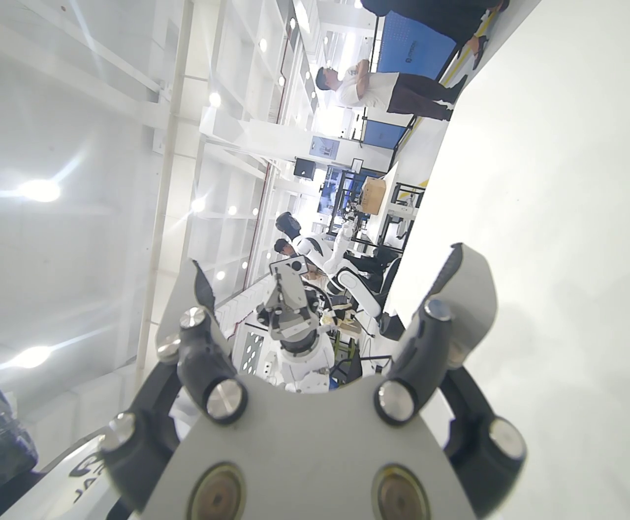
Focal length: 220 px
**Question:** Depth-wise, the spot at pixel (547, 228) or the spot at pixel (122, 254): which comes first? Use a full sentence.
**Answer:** Between the spot at pixel (547, 228) and the spot at pixel (122, 254), the one closer to the camera is the spot at pixel (547, 228).

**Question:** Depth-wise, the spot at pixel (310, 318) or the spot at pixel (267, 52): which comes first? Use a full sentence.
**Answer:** Between the spot at pixel (310, 318) and the spot at pixel (267, 52), the one closer to the camera is the spot at pixel (310, 318).

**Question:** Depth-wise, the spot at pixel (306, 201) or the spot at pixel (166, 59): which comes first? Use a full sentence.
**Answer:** Between the spot at pixel (306, 201) and the spot at pixel (166, 59), the one closer to the camera is the spot at pixel (166, 59).

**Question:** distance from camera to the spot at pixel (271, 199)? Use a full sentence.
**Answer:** The spot at pixel (271, 199) lies at roughly 5.10 meters from the camera.

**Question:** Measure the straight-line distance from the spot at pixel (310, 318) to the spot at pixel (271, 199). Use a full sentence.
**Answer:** Measured in 3D, the distance from the spot at pixel (310, 318) to the spot at pixel (271, 199) is 5.12 meters.

